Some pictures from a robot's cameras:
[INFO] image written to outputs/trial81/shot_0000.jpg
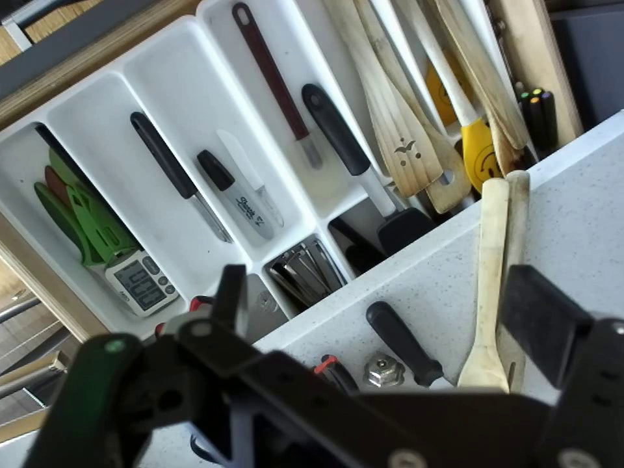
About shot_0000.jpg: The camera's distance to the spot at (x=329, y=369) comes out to 19.3 in.
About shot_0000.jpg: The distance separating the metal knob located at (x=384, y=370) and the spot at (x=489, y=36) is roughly 15.6 in.
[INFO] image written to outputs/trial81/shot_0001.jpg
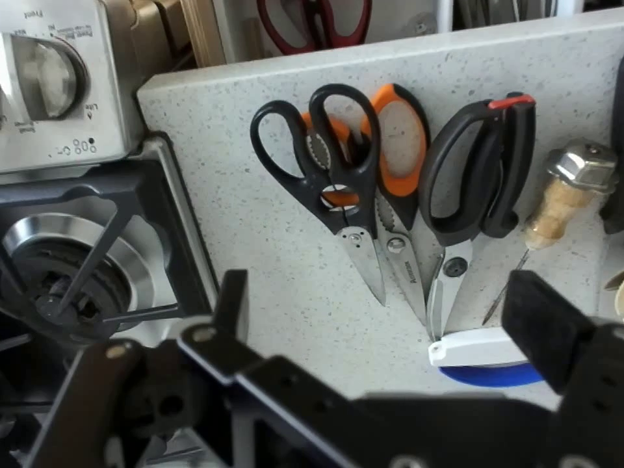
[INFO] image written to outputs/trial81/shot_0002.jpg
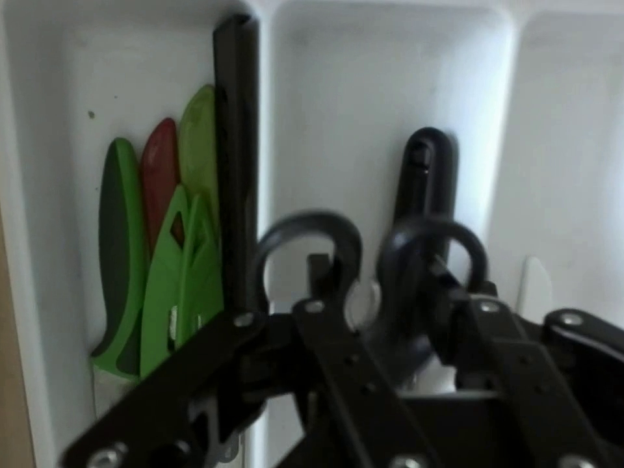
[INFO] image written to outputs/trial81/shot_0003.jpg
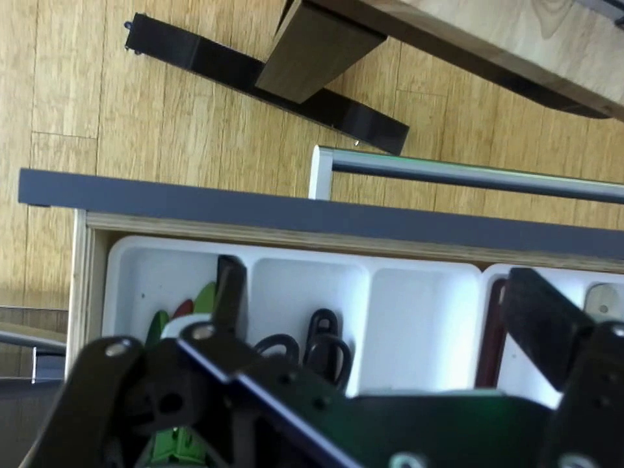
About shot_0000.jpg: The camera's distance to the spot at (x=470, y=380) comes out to 22.1 in.
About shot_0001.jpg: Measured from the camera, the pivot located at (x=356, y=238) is 14.3 in away.
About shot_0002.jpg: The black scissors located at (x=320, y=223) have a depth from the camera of 6.8 in.
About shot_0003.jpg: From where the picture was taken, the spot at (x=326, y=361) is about 15.2 in away.
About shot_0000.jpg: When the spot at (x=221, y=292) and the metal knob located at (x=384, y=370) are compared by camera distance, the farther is the metal knob located at (x=384, y=370).
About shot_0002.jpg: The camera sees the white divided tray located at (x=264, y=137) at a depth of 7.2 in.
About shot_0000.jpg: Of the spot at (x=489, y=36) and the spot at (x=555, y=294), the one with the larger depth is the spot at (x=489, y=36).
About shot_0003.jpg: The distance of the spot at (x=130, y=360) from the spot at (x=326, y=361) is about 11.8 in.
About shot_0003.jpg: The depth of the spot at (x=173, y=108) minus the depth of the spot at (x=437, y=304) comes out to 26.3 in.
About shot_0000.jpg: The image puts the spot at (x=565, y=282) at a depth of 21.6 in.
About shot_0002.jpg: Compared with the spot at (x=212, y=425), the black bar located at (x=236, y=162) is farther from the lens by 3.7 in.
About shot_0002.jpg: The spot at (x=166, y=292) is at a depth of 8.6 in.
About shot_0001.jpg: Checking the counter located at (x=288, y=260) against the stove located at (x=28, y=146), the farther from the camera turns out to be the counter.
